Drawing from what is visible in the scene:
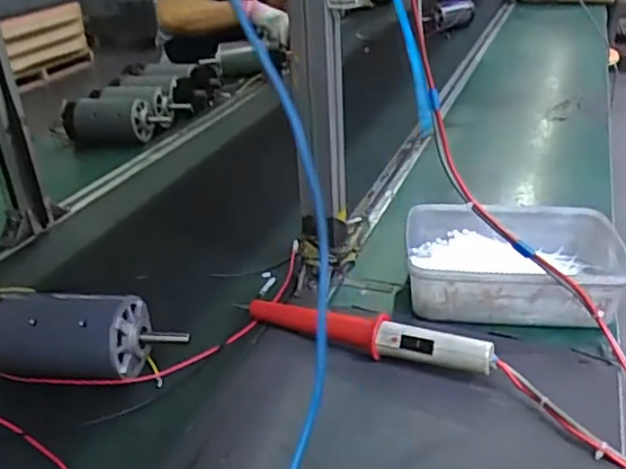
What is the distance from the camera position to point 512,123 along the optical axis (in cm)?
129.0

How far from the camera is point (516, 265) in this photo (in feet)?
2.456

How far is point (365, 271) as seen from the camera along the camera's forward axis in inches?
30.02

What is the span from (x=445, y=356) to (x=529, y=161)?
78.6 centimetres

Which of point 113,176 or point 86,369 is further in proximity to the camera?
point 113,176

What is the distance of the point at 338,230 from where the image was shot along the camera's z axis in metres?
0.719

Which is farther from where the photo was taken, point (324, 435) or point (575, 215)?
point (575, 215)

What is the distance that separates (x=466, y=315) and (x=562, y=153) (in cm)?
71.1

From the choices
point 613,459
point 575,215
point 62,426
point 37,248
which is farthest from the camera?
point 37,248

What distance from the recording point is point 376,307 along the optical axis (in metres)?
0.692

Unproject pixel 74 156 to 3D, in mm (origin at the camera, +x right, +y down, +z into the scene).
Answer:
(-495, -163, 1322)

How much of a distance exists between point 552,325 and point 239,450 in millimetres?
335

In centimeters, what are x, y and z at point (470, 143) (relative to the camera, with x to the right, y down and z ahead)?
(29.4, -17.0, 119.1)

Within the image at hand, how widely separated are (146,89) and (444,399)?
103.9cm

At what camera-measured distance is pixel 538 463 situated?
49.7 centimetres

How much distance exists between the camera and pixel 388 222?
0.880 m

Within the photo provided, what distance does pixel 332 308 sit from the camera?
0.696m

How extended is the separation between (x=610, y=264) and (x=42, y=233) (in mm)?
747

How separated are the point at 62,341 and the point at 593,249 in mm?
570

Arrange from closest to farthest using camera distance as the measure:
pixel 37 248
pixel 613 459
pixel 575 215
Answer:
pixel 613 459, pixel 575 215, pixel 37 248

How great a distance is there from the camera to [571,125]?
1.226 metres

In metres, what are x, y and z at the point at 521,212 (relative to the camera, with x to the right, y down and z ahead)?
(0.241, -0.025, 0.733)

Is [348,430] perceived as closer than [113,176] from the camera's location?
Yes
